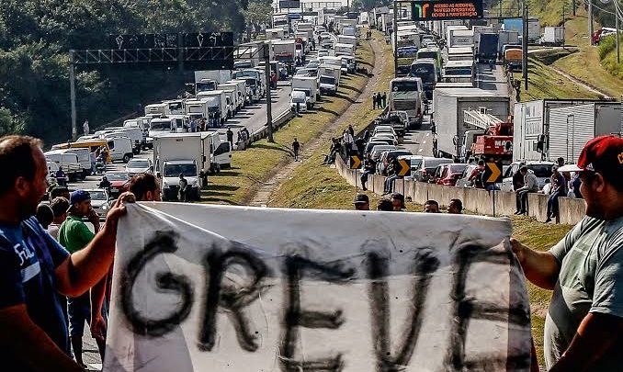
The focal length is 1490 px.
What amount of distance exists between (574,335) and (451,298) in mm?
699

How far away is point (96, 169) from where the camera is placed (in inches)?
2869

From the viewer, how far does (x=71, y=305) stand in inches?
479

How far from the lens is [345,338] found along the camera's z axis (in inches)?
253

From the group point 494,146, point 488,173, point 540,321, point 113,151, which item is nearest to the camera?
point 540,321

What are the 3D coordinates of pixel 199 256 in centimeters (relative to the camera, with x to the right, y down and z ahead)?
(-49, 31, 651)

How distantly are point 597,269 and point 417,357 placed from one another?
96 cm

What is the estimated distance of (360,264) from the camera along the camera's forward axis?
647 cm

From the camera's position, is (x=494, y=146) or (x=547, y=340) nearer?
(x=547, y=340)

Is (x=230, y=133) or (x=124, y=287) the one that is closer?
(x=124, y=287)

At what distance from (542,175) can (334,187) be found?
1082cm

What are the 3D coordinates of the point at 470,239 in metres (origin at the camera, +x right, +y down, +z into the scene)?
(0.69, 0.23, 6.44)

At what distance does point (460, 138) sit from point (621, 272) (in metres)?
56.5

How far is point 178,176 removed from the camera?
5453cm

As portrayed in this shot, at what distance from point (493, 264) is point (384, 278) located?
0.48 metres

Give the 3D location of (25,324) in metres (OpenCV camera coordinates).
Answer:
(-1.06, 0.51, 5.51)

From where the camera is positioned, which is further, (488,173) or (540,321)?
(488,173)

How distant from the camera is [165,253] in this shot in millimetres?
6539

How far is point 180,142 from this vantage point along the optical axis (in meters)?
57.6

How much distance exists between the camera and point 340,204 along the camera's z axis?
1665 inches

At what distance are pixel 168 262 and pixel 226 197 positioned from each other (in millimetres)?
46531

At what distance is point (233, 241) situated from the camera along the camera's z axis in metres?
6.50

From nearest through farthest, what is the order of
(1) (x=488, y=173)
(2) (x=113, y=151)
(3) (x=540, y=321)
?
(3) (x=540, y=321), (1) (x=488, y=173), (2) (x=113, y=151)
